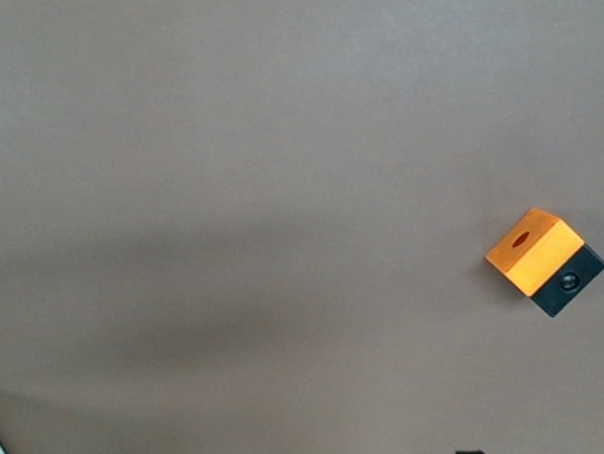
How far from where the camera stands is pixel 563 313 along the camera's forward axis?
624 mm

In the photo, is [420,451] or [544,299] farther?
[420,451]

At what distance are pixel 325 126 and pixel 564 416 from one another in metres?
0.416

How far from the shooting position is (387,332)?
635mm

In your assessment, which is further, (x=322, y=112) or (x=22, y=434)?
(x=22, y=434)

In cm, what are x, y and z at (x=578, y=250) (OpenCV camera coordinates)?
(25.3, 2.2, 53.3)

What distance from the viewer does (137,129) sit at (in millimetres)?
605

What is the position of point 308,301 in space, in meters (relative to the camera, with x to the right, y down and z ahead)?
(0.008, 0.079, 0.631)

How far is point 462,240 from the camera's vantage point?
0.612m

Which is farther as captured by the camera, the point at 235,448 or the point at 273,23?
the point at 235,448

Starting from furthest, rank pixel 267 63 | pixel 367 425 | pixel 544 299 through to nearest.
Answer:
pixel 367 425, pixel 267 63, pixel 544 299

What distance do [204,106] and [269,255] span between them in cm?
16.4

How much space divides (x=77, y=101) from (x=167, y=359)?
0.935 ft

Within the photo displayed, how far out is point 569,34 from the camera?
56.9 cm

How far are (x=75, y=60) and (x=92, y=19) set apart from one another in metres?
0.043

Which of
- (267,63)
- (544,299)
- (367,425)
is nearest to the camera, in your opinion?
(544,299)

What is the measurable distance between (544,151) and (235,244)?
33.0cm

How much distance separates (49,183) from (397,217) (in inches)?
14.18

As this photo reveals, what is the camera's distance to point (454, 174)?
1.968 ft

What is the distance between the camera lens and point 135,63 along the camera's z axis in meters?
0.593

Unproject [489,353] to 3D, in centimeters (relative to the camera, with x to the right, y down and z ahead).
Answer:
(20.5, 13.8, 63.5)

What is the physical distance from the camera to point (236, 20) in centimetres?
58.1

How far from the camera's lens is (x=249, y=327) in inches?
25.18
